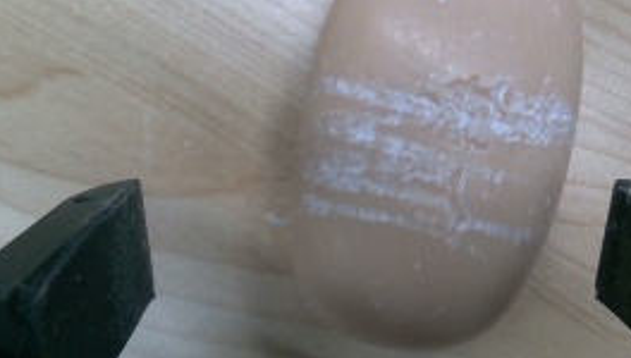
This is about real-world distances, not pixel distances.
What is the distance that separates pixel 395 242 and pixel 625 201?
4.2 centimetres

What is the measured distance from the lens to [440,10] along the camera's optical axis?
0.099m

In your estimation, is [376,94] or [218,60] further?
[218,60]

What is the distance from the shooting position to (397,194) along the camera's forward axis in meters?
0.103

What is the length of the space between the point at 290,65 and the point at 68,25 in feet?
0.170

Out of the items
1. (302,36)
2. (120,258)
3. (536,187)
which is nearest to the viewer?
(120,258)

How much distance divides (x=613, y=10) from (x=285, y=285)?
4.15 inches

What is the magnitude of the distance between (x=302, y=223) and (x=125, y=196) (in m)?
0.037

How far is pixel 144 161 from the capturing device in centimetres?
12.8

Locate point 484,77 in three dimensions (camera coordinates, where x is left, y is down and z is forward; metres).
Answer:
(-0.033, -0.020, 0.100)

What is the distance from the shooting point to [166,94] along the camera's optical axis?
0.413ft

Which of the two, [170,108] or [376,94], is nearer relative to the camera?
[376,94]

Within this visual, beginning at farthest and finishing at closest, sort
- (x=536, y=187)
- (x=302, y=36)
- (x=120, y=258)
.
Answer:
(x=302, y=36), (x=536, y=187), (x=120, y=258)

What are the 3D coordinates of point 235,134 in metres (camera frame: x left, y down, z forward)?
(0.019, -0.011, 0.127)

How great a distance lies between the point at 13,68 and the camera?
0.410ft

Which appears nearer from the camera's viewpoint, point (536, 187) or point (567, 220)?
point (536, 187)

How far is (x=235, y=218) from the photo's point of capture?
0.129m

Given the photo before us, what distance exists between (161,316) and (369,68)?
8.1 cm

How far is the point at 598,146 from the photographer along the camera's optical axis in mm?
127

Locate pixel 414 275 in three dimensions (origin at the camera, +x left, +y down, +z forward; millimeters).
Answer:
(-20, 20, 105)

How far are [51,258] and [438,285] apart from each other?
70 mm

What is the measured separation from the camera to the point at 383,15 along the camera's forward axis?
100 mm

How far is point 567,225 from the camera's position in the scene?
13.0cm
